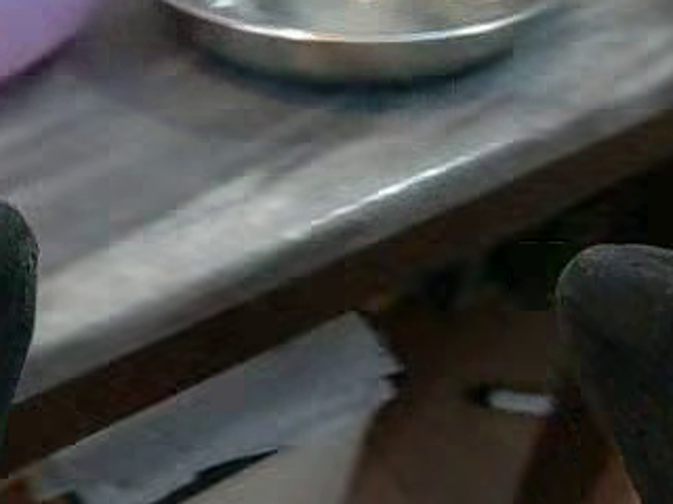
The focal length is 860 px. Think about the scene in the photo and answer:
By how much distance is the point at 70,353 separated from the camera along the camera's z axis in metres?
0.185

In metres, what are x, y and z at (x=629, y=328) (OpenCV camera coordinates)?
(0.030, 0.008, 0.093)

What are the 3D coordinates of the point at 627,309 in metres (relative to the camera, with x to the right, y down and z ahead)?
(0.030, 0.006, 0.093)

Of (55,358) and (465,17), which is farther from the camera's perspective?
(465,17)

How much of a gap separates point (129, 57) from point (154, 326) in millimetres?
111

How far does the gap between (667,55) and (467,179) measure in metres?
0.097

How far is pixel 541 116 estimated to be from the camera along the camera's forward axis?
0.260 m

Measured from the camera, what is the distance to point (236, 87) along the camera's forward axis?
0.857 ft

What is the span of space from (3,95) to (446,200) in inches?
5.33

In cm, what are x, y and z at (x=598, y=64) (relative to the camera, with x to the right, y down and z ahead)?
(8.4, -6.1, 28.4)

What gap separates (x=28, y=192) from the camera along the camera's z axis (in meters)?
0.218

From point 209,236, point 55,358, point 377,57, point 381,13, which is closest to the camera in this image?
point 55,358

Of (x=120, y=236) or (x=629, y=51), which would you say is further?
(x=629, y=51)

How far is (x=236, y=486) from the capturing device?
2.482 feet

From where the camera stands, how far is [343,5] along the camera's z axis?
302 millimetres

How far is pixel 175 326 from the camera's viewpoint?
20.0 cm

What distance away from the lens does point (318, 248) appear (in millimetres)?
217

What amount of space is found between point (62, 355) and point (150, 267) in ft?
0.100

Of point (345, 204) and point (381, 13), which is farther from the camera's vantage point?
point (381, 13)

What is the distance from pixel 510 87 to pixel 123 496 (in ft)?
1.680

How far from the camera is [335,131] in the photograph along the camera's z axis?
248 mm

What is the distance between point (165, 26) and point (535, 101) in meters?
0.123

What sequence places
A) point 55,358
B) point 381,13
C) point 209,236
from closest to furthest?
1. point 55,358
2. point 209,236
3. point 381,13
